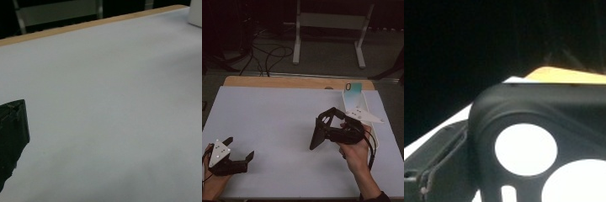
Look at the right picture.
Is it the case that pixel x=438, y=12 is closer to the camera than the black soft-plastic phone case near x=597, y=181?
no
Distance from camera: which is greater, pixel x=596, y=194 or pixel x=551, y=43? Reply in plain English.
pixel x=551, y=43
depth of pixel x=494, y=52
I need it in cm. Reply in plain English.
143.2 cm, roughly.
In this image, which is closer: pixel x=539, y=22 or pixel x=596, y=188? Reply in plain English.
It looks like pixel x=596, y=188 is nearer.
